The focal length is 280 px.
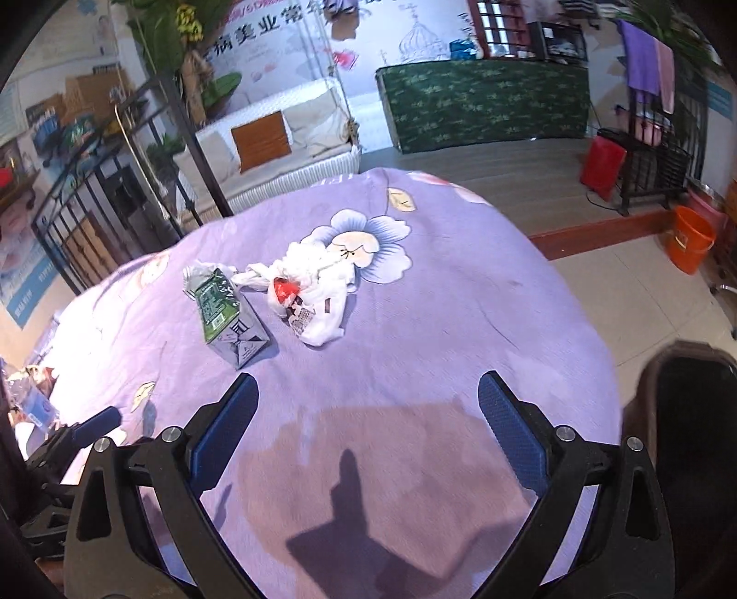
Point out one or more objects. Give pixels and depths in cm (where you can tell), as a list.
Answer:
- black trash bin [687, 414]
- carton [225, 313]: 22.4 cm
- orange bucket [695, 239]
- green counter [488, 108]: 172.1 cm
- red bag [600, 165]

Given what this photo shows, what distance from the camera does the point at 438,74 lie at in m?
1.58

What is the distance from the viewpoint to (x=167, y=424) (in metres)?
0.20

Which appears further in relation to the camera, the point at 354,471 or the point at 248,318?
the point at 248,318

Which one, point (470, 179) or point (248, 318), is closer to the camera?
point (248, 318)

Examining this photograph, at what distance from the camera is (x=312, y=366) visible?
22.1 centimetres

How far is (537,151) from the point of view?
164.6 centimetres

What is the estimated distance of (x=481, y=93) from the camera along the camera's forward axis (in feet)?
5.41

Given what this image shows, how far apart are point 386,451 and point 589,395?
13.0 cm

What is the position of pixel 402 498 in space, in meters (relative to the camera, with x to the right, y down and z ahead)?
(0.017, 0.107, 0.125)

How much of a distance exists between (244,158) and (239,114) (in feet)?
1.08

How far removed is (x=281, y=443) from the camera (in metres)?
0.17

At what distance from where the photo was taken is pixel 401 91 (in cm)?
168.8

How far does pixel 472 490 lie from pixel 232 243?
44.0cm

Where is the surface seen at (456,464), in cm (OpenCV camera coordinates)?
(4.7, 9.1, 13.1)

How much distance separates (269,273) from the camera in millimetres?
297

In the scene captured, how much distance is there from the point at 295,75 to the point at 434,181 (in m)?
2.41

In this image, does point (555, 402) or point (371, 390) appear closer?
point (555, 402)
